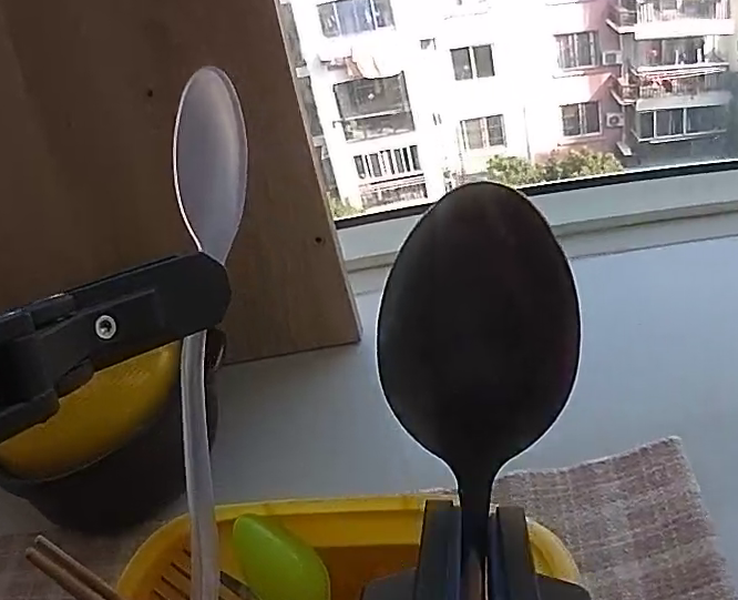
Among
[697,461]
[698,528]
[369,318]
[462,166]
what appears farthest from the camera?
[462,166]

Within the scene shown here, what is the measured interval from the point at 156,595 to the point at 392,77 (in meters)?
0.41

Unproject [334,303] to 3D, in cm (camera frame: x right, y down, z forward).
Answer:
(-2.4, 0.2, 47.7)

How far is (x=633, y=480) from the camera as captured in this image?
0.34 m

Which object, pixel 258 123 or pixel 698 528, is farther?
pixel 258 123

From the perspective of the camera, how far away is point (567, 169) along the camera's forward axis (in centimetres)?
54.5

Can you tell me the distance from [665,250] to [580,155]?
4.17 inches

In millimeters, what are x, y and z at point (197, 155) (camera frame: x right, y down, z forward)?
(-46, -38, 175)

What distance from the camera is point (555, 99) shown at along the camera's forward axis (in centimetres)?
51.1

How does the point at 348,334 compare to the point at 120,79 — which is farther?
the point at 348,334

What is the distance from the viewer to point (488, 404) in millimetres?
125

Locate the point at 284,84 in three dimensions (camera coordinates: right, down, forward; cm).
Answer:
(-5.3, -12.8, 39.5)

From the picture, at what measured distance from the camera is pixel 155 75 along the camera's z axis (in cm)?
39.2

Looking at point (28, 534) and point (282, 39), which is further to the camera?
point (28, 534)

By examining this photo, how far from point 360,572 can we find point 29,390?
165 mm

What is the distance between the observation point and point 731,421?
0.36 m

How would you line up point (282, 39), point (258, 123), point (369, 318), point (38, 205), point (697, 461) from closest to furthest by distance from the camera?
point (697, 461) → point (282, 39) → point (258, 123) → point (38, 205) → point (369, 318)

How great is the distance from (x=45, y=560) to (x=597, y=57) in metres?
0.49

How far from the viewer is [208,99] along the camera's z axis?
17.5cm

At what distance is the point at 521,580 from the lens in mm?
93

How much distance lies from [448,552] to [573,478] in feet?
0.92

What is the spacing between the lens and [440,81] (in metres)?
0.51

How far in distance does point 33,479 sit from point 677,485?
1.174ft
